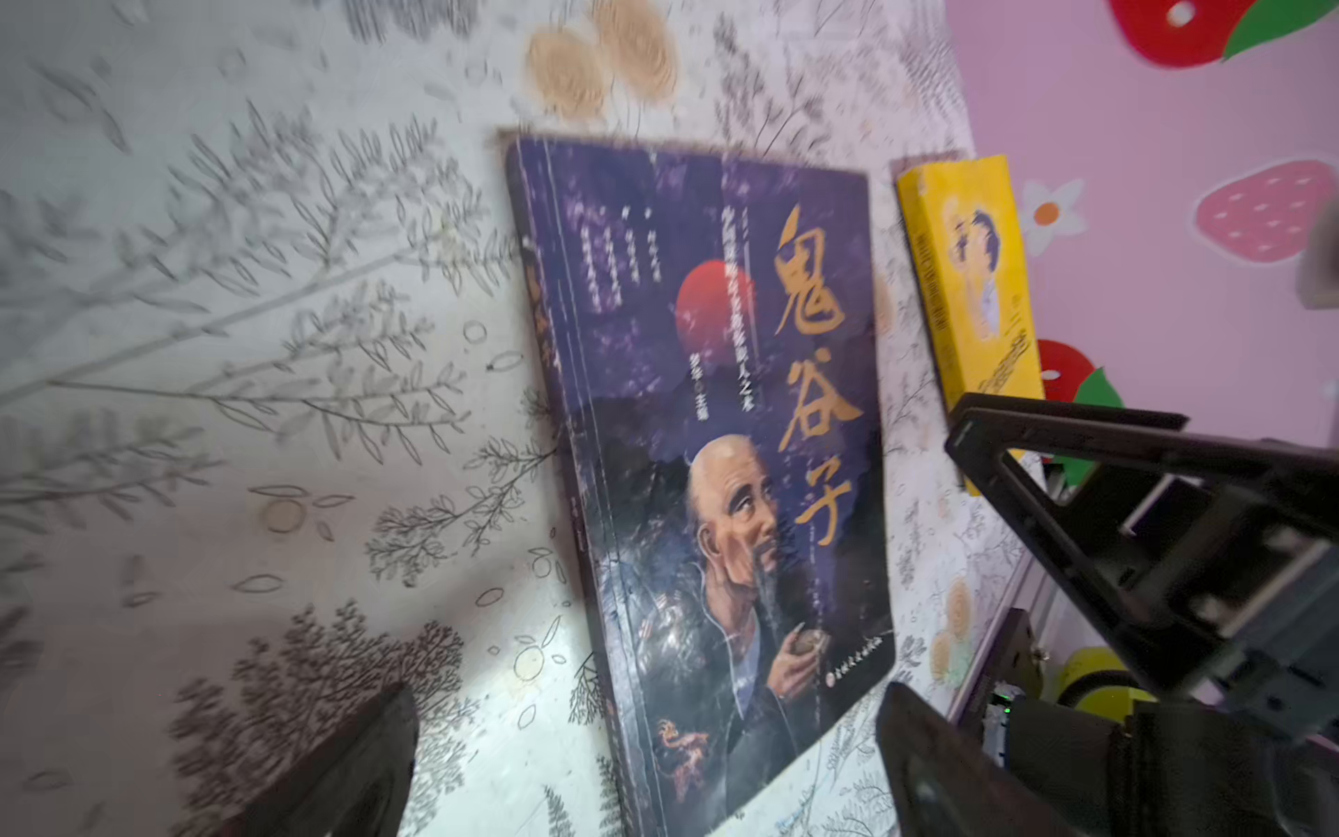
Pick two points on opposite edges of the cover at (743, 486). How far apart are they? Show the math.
True size ≈ 21.2 cm
Edge pixels: (682, 151), (793, 760)
Apparent size = √((793 − 682)² + (760 − 151)²) = 619 px
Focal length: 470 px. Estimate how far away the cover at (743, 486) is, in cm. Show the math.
Depth = focal length × true size / apparent size = 470 × 21.2 / 619 = 16.1 cm
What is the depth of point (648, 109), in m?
0.183
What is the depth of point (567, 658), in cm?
14.6
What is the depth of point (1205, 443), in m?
0.117
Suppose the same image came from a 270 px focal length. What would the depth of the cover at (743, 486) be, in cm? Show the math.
Depth = focal length × true size / apparent size = 270 × 21.2 / 619 = 9.2 cm
